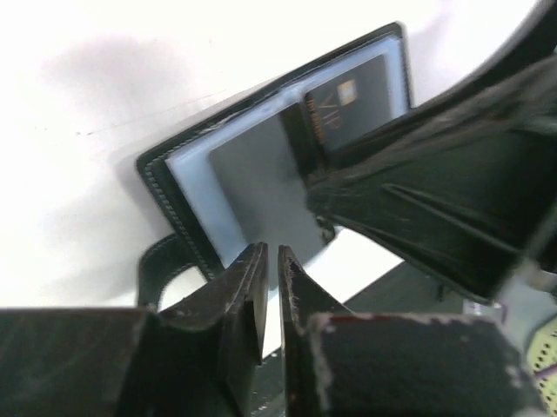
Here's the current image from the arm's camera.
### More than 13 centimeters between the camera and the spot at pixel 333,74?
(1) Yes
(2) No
1

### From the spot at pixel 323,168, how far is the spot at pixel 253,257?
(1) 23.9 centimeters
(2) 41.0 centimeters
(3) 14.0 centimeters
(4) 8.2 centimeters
4

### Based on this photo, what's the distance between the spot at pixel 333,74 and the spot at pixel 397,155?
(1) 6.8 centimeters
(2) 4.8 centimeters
1

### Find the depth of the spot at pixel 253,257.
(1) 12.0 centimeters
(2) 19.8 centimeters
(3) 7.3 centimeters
1

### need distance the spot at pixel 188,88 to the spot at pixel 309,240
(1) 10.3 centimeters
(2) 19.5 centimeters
1

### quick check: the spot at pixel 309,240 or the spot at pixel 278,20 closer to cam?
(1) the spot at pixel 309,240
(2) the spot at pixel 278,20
2

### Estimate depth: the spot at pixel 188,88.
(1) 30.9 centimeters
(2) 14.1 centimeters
2

